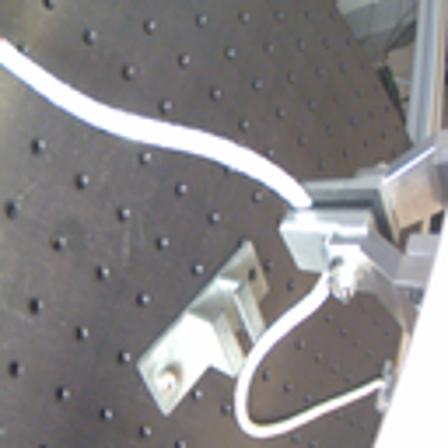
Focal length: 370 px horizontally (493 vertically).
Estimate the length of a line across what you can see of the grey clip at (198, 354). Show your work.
Actual span ≈ 8.4 cm
Opposite edges: (157, 400), (263, 284)
Span in pixels = √((263 - 157)² + (400 - 284)²) = 157 px
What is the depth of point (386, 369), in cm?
33.1
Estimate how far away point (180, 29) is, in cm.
19.7
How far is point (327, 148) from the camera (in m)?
0.27
